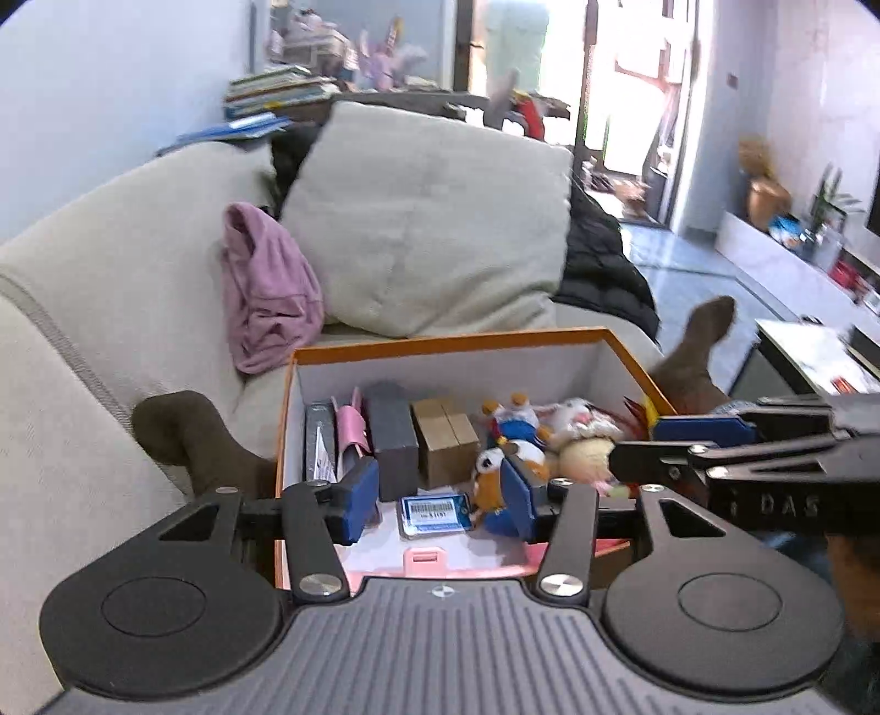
> Were the photo reflected across its vertical midline, where would the pink cloth @ (263, 286) end up, right or left?
[A] left [B] right
[B] right
> Is the pink cloth @ (263, 286) most distant from the right or left edge of the photo?
[A] right [B] left
[A] right
